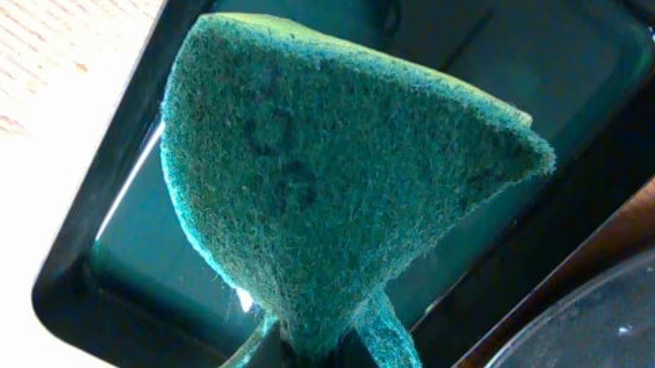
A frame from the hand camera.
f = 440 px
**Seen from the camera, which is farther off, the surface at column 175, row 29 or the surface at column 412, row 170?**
The surface at column 175, row 29

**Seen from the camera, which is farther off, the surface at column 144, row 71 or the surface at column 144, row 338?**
The surface at column 144, row 338

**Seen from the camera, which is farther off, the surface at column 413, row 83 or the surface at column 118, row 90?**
The surface at column 118, row 90

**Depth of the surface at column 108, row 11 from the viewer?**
18.9 cm

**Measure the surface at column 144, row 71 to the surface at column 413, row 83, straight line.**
12.8 cm

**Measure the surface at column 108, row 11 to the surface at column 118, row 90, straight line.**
3.4 cm

